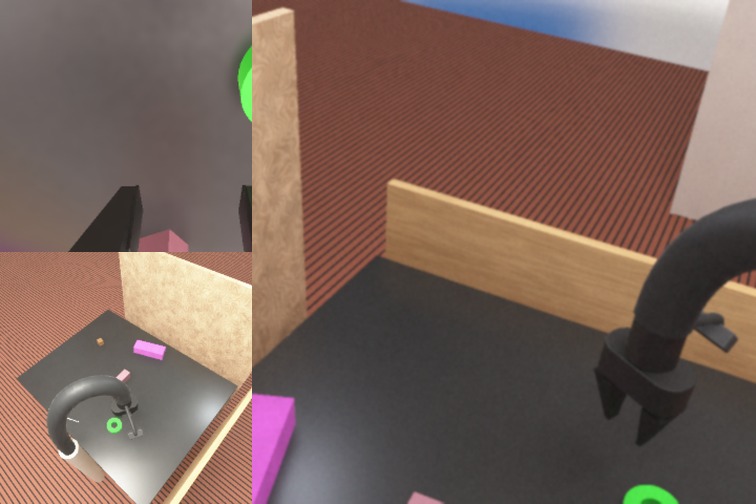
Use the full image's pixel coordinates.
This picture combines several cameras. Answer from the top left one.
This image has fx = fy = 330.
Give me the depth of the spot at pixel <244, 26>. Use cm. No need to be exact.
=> 18 centimeters
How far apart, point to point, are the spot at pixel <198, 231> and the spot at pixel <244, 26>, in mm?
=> 221 millimeters
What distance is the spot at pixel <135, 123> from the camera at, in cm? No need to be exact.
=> 24 centimeters
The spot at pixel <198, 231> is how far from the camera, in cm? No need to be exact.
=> 33 centimeters
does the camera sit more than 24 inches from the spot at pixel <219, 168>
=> no
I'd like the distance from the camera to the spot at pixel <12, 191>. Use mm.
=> 319 millimeters
